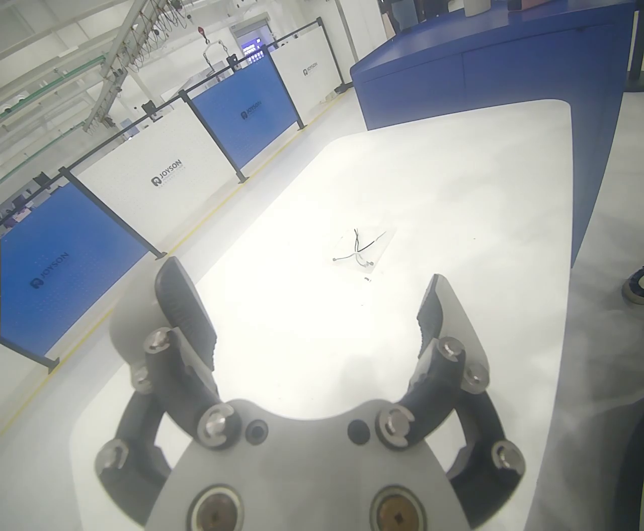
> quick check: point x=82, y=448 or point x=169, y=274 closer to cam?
Point x=169, y=274
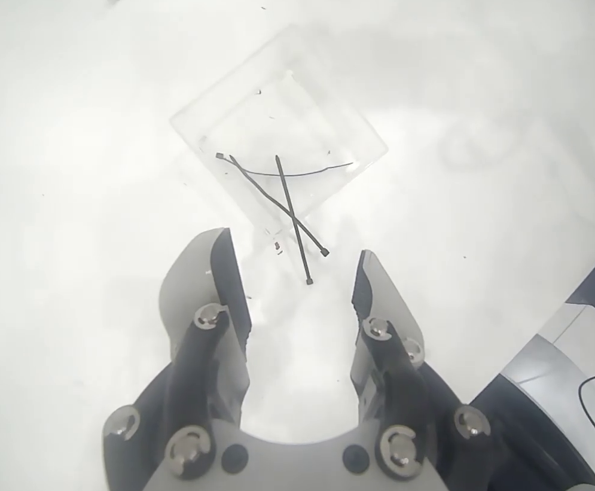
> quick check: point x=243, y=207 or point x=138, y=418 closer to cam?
Point x=138, y=418
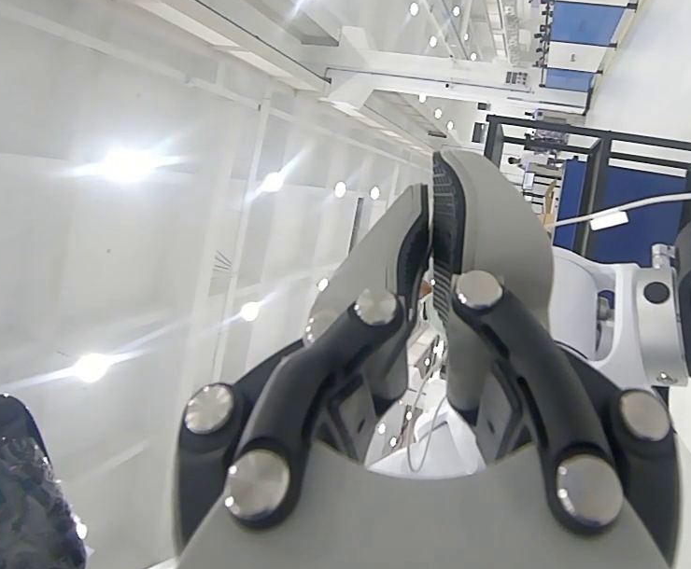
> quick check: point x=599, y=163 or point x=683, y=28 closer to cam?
Point x=599, y=163
